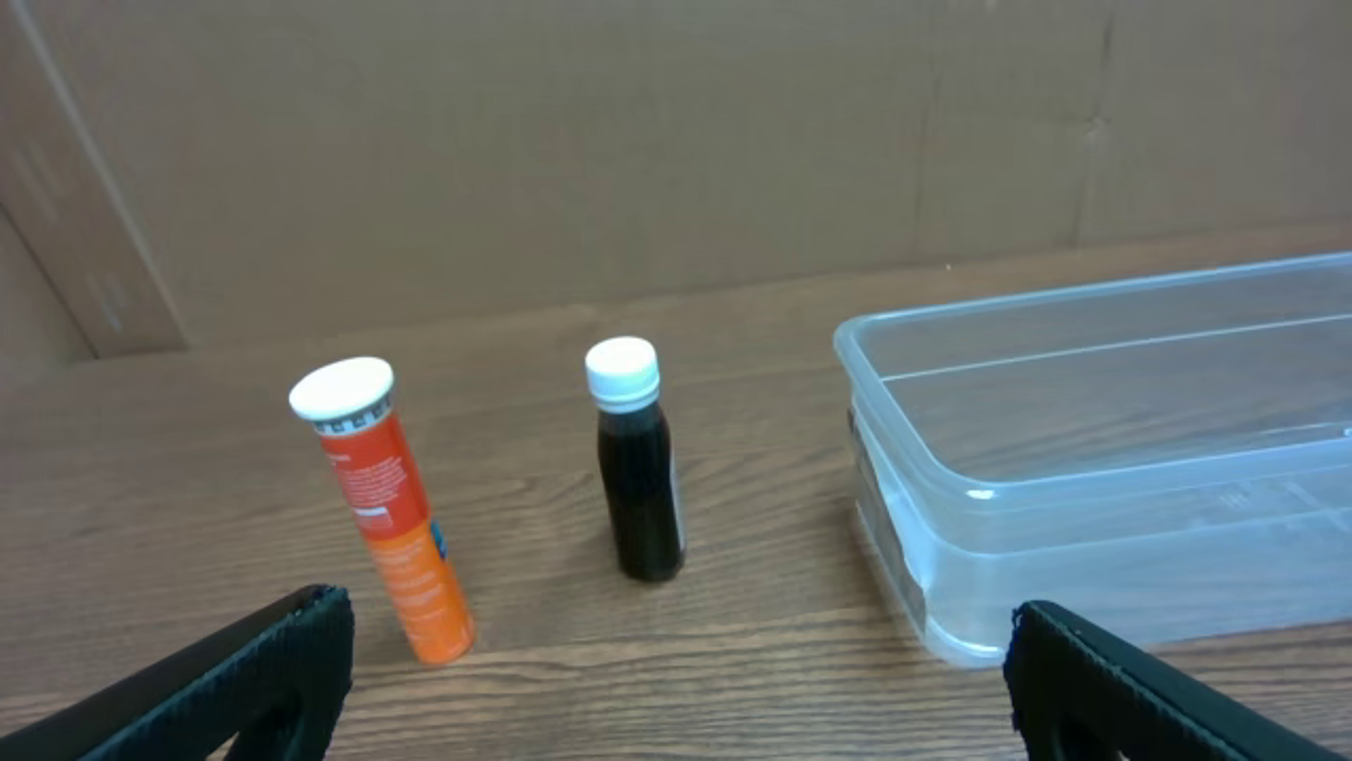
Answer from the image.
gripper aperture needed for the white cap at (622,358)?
1.1 inches

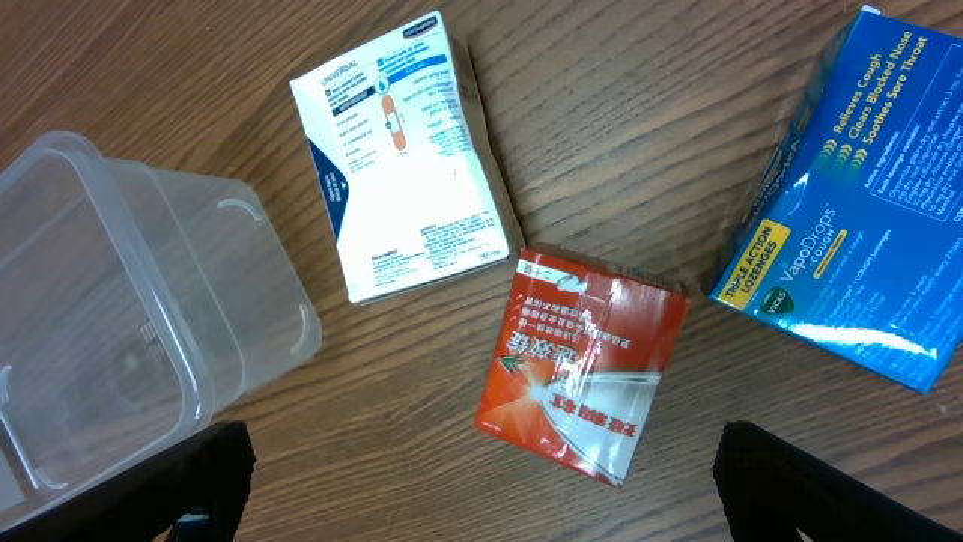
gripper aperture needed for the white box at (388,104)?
3.1 inches

